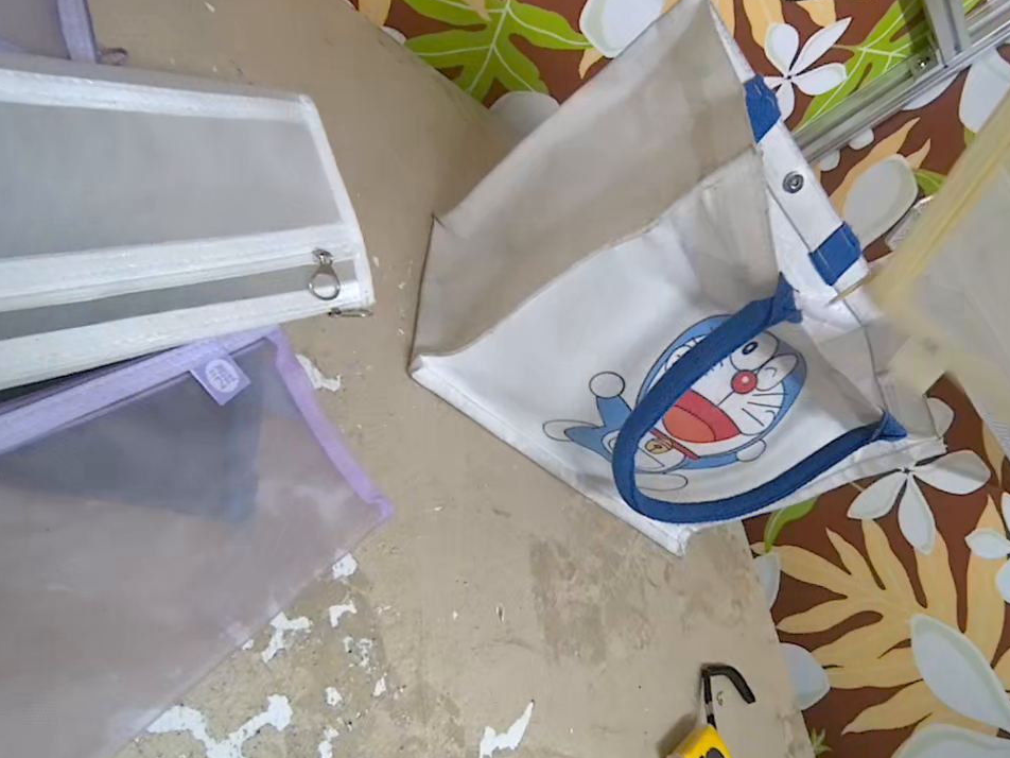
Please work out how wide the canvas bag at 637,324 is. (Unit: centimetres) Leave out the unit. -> 30.8
